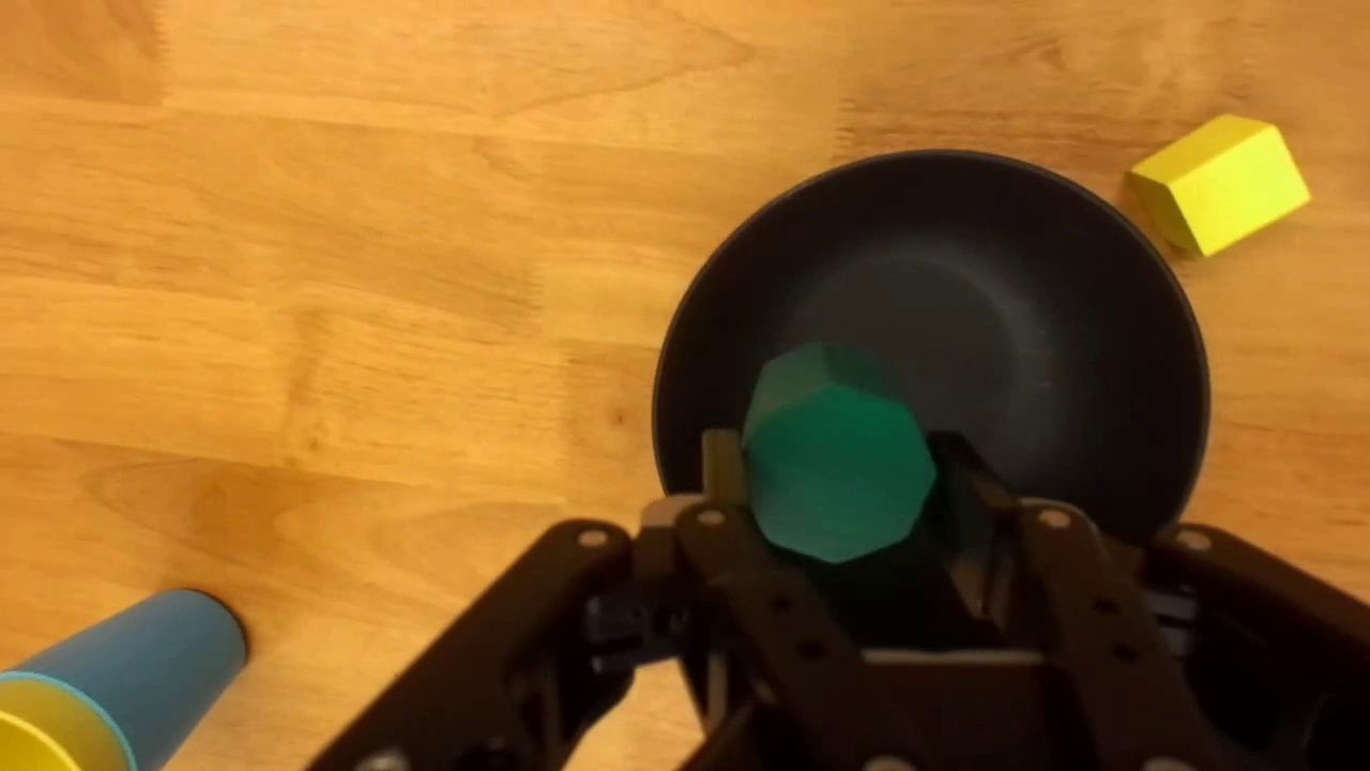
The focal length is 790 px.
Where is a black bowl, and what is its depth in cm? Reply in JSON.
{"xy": [930, 310], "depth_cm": 30.1}
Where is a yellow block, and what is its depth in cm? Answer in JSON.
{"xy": [1231, 187], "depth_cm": 25.1}
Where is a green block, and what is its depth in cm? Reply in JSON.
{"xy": [840, 503], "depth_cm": 15.8}
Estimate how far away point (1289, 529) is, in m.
0.307
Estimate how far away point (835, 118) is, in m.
0.289
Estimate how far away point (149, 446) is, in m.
0.373
